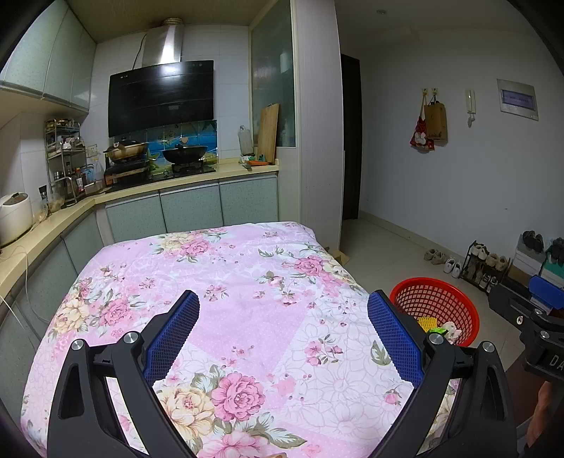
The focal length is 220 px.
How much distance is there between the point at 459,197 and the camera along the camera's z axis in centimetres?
142.3

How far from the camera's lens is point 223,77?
141.3cm

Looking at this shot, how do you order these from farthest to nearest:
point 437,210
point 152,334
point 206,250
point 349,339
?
point 437,210 > point 206,250 > point 349,339 > point 152,334

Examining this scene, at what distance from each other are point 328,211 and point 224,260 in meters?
0.953

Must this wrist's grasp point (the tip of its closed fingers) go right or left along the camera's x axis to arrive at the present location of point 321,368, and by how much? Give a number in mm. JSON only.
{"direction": "right", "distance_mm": 50}

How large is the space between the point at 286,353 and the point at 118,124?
5.792 feet

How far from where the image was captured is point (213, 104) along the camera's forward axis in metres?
1.389

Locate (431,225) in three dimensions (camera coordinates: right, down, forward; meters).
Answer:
(1.477, -0.082, 1.775)

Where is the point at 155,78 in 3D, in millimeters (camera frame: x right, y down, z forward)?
(-933, -1155, 1097)

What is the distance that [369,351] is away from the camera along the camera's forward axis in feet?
0.806

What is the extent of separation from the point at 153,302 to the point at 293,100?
112.5cm

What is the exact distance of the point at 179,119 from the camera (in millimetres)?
1330

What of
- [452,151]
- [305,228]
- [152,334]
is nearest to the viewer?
[152,334]

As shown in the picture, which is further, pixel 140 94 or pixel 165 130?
pixel 165 130

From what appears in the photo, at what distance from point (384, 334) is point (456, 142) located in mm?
2080

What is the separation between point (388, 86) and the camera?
1.707 m

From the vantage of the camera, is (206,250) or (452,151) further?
(452,151)

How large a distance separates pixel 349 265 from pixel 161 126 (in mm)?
1880

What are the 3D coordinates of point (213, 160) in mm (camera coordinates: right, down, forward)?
(-551, -597, 1637)

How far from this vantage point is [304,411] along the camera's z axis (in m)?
0.177

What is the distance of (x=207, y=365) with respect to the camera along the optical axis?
0.776ft

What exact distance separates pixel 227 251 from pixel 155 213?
2.829 ft

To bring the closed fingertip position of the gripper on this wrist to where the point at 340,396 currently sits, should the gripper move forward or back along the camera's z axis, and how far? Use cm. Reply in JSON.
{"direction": "forward", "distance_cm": 6.1}

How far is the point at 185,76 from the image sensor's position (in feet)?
3.934

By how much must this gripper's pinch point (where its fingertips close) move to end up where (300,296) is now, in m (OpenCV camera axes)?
(0.033, 0.073, 0.235)

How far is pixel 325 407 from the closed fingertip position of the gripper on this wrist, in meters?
0.171

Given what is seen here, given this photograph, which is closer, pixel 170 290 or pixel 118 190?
pixel 170 290
